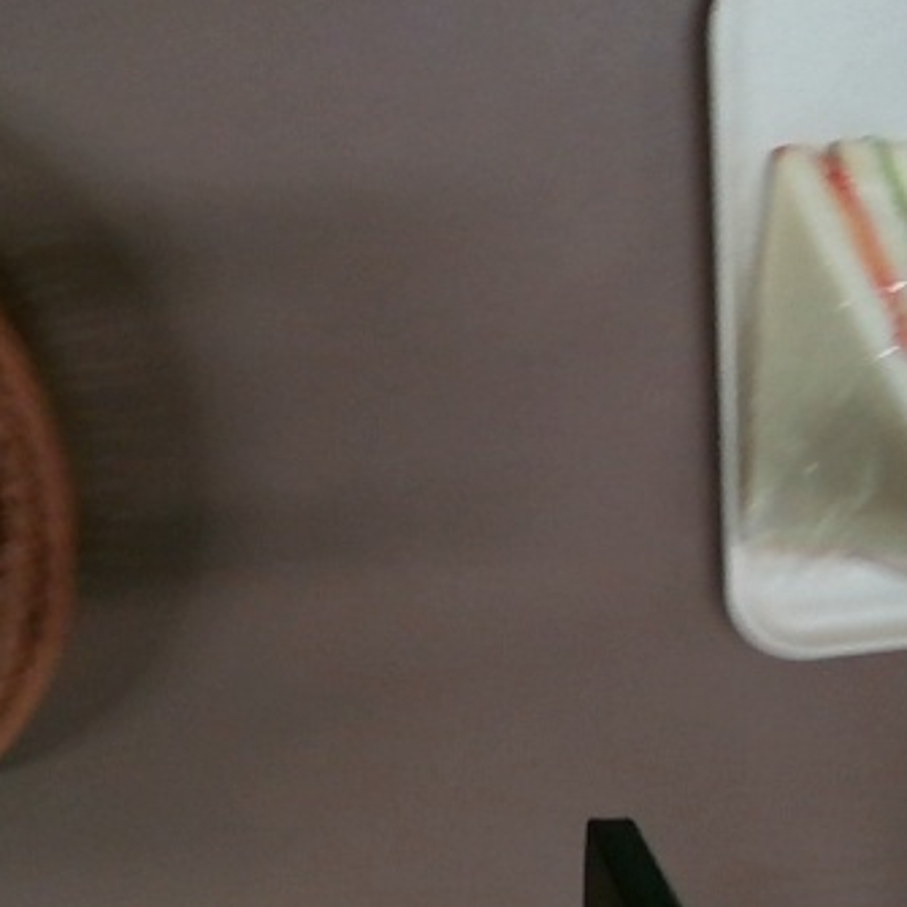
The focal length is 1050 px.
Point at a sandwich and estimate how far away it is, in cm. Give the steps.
Pixel: (886, 396)
Endpoints: (892, 143), (905, 568)
Span in pixels = √((905 - 892)² + (568 - 143)²) = 425 px
True span ≈ 15.5 cm
Distance from the camera = focal length · true span / span in pixels = 1050 · 15.5 / 425 = 38.3 cm
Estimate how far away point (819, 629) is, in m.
0.421
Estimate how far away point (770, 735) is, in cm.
44.2
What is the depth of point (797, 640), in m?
0.422
